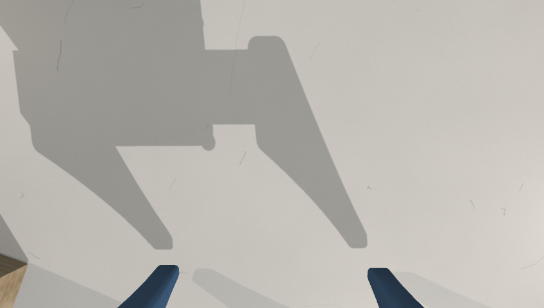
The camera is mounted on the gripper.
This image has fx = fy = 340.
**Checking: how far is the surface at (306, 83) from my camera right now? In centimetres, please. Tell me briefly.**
Around 11.5 centimeters.

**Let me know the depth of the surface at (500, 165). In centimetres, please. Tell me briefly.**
11.7 centimeters, roughly.

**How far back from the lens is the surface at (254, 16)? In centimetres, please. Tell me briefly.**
11.5 centimeters from the camera.

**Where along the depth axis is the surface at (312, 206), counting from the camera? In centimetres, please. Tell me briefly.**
Estimated at 11.6 centimeters.

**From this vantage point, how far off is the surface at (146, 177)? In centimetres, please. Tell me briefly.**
About 11.6 centimeters.

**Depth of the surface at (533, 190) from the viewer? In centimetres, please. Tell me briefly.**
Roughly 11.7 centimeters.

